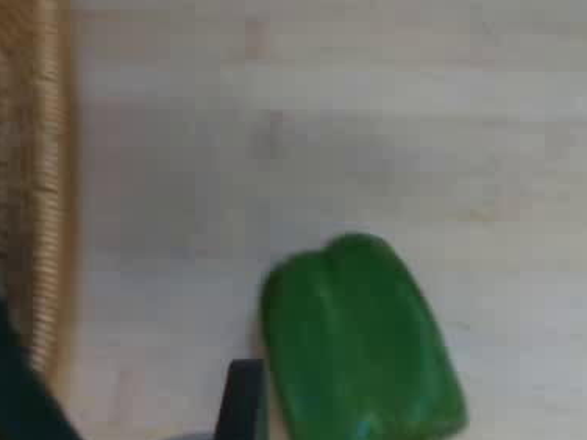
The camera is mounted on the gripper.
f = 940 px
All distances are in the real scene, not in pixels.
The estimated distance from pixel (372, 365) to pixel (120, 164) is 16.8 cm.
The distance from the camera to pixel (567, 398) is 37.4 cm.
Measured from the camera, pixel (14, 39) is 42.8 cm away.
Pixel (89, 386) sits 39.4 cm from the camera.
